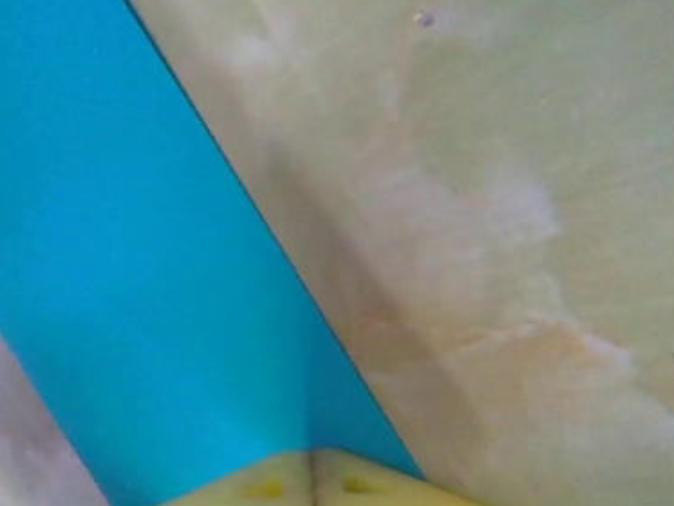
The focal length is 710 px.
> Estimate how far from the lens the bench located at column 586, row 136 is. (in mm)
53 millimetres.
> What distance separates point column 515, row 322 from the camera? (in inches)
2.6 inches.
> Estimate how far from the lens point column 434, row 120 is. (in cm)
6.1 centimetres.
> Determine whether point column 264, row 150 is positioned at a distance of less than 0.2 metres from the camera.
Yep.
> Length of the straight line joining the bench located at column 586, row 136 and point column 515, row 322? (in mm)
19 millimetres.
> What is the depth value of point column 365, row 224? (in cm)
7.1 centimetres.
